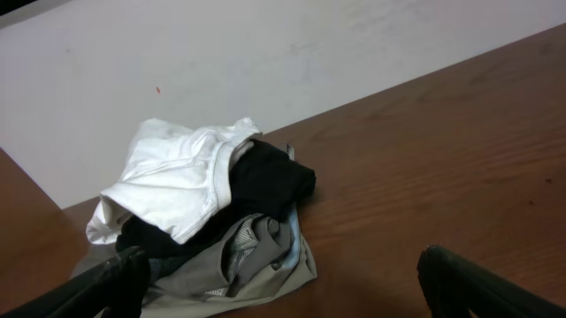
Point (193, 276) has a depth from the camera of 24.9 centimetres.
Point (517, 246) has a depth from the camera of 24.3 centimetres.
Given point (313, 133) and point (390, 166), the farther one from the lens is point (313, 133).
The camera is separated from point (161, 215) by 25.5 centimetres.
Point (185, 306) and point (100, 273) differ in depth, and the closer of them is point (100, 273).
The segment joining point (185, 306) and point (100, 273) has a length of 23.0 centimetres.
